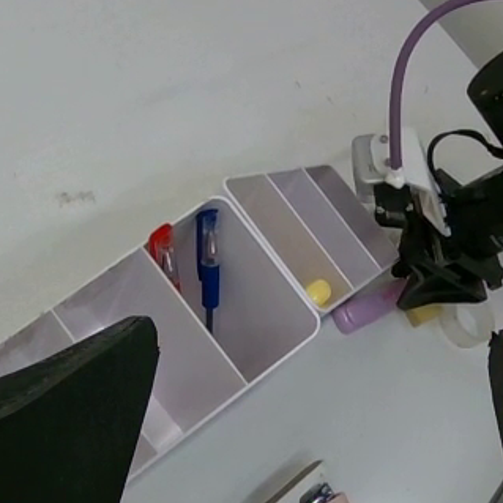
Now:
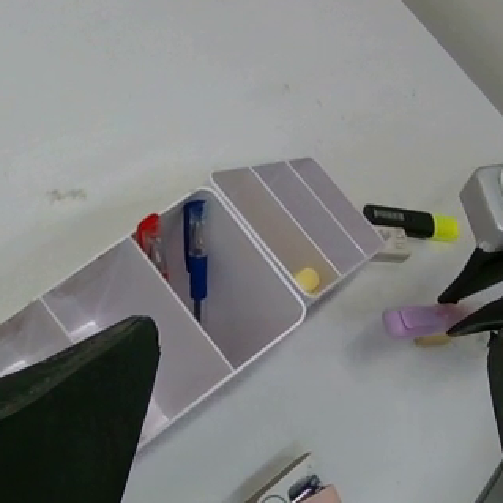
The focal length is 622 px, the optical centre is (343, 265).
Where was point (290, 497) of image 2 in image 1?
out of view
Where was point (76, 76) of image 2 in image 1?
[85, 75]
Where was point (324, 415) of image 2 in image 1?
[334, 421]
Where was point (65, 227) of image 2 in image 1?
[74, 232]
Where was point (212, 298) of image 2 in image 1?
[224, 308]
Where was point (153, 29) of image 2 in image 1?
[162, 26]
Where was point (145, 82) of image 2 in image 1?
[155, 81]
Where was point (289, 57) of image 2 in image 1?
[299, 54]
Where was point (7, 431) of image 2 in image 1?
on the gripper
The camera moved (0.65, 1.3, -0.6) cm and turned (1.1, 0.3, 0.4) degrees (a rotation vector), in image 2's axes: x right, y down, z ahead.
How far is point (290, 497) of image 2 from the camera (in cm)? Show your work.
In image 1: out of view, so can't triangulate
Depth by eye ≈ 40.7 cm
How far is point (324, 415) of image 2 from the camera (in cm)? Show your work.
In image 1: (334, 421)
Lens distortion: small
Corrected for the turn = (334, 421) rotated by (-1.1, -0.3, -0.4) degrees = (332, 434)
Disparity in y = 434 - 415 = 19 px
Pixels from centre = 434 - 265 = 169 px
Depth = (focal length * move down - pixels from centre * move ahead) / disparity = (622 * 1.3 - 169 * (-0.6)) / 19 = (808.6 - (-101.4)) / 19 = 910 / 19 = 47.9 cm
